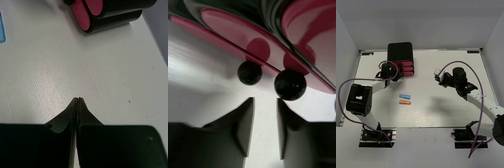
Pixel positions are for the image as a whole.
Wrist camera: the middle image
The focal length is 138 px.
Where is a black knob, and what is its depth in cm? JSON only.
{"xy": [290, 85], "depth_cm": 12.0}
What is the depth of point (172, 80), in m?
0.142
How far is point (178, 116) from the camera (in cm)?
15.5
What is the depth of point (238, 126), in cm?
7.8
